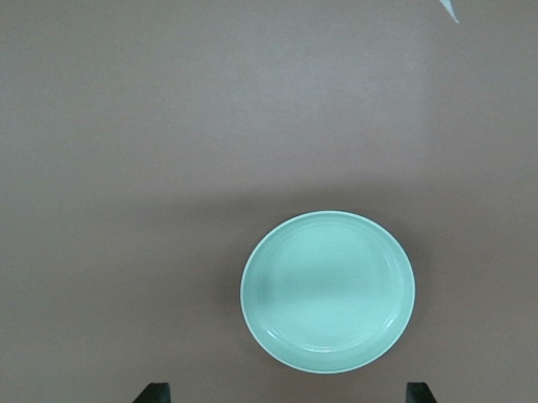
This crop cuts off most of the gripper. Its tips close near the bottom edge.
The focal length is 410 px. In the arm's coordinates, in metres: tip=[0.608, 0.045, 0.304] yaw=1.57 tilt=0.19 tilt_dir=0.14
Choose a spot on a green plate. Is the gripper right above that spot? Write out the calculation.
Green plate: at (328, 291)
Going straight down, the gripper lands at: (297, 222)
Error right in the image ≈ 0.034 m
Error up in the image ≈ -0.085 m
Image right, in the arm's axes = (cos(yaw), sin(yaw)) = (cos(1.57), sin(1.57)) = (0.001, 1.000)
Image up, in the arm's axes = (-sin(yaw), cos(yaw)) = (-1.000, 0.001)
Move = error right * image right + error up * image up = 0.034 * (0.001, 1.000) + (-0.085) * (-1.000, 0.001) = (0.085, 0.034) m
New position = tip + move = (0.608, 0.045) + (0.085, 0.034) = (0.693, 0.079) m
Length of the move = sqrt(0.085^2 + 0.034^2) = 0.092 m
Lined up (within 0.02 m)? 0.092 >= 0.02, so no
